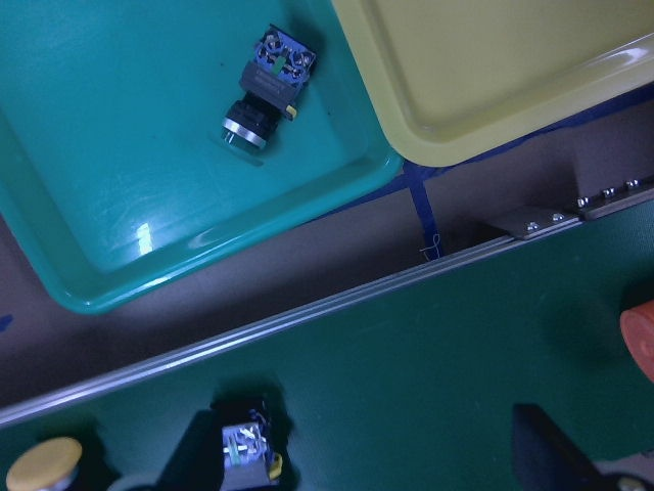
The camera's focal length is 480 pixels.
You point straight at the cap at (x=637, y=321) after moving 149 mm to the right and 8 mm up.
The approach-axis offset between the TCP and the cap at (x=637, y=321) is 90 mm.
